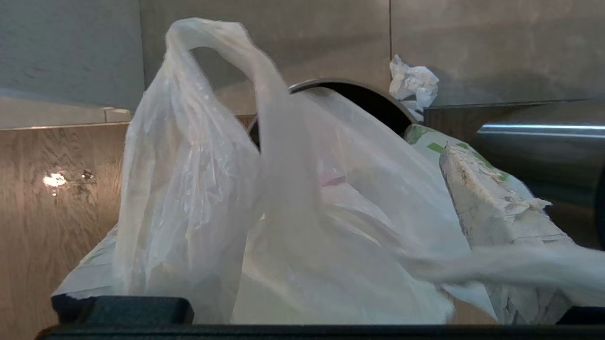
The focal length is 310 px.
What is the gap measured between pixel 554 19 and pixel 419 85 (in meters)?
0.276

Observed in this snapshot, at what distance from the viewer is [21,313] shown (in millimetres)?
734

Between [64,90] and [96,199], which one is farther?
[96,199]

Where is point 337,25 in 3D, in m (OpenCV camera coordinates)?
(0.074, -0.302, 0.624)

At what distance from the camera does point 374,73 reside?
0.614 m

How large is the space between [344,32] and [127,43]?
1.423ft

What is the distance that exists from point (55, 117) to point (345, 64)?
69.2 centimetres

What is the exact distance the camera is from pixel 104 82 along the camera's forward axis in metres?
0.537

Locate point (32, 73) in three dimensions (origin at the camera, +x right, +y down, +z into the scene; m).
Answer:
(-0.370, -0.135, 0.416)

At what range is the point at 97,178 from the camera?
70.7 cm

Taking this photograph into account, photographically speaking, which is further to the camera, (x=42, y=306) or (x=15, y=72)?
(x=42, y=306)

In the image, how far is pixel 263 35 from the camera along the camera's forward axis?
648 mm

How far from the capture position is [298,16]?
63.6cm

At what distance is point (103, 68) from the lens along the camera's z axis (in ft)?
1.764

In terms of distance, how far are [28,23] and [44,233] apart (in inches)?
20.96

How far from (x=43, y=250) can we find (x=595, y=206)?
3.356ft

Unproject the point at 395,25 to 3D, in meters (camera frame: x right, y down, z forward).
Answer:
(0.188, -0.295, 0.608)

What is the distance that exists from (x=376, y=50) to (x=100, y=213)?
0.714 meters

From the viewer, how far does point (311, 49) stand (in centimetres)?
63.3

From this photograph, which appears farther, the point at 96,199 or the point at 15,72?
the point at 96,199

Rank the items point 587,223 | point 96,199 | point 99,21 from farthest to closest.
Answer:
point 96,199 → point 99,21 → point 587,223

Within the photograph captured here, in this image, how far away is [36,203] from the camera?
28.74 inches

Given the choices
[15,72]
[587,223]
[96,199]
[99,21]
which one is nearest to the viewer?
[587,223]
